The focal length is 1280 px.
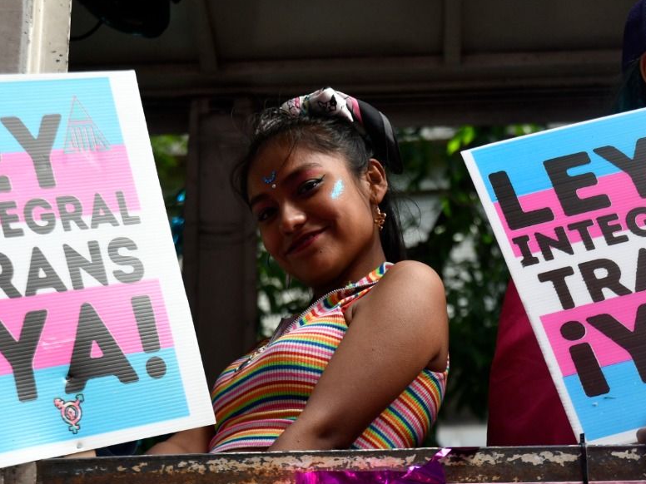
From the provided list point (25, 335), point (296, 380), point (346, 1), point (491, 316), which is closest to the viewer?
point (25, 335)

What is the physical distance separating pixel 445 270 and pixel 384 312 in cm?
417

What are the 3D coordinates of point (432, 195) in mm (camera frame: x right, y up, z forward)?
(585, 247, 6845)

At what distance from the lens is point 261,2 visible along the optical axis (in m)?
3.87

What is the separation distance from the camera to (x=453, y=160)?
21.0 ft

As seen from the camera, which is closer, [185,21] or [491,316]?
[185,21]

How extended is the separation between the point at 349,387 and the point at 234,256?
179 cm

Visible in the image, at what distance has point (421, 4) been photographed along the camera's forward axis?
12.6ft

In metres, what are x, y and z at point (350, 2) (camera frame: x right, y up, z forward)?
(0.08, 0.72, 3.84)

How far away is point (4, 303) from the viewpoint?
188 centimetres

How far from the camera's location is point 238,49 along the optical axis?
3.99 meters

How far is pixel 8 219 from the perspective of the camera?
195cm

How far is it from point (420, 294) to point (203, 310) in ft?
5.39

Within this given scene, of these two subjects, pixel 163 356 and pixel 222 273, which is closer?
pixel 163 356

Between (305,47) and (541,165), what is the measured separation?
6.40 ft

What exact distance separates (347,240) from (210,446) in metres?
0.52

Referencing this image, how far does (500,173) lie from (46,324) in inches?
30.4

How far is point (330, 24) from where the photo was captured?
3.91m

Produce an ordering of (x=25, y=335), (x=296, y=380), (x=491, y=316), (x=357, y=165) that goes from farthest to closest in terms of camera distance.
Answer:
(x=491, y=316) → (x=357, y=165) → (x=296, y=380) → (x=25, y=335)

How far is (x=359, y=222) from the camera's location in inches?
109

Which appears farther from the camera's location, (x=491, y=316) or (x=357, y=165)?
(x=491, y=316)

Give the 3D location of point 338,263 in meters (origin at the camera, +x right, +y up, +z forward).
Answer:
(0.03, -0.05, 2.72)

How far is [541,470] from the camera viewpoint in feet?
5.94
